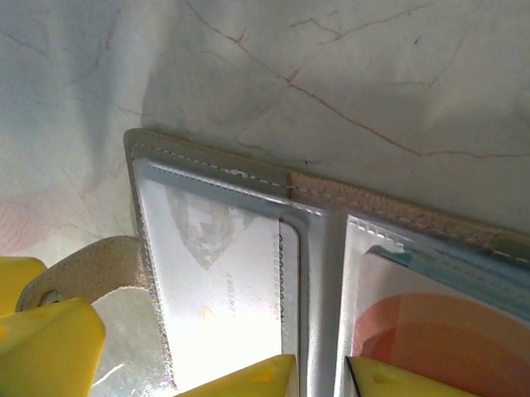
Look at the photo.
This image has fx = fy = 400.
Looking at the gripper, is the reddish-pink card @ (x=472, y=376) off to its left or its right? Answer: right
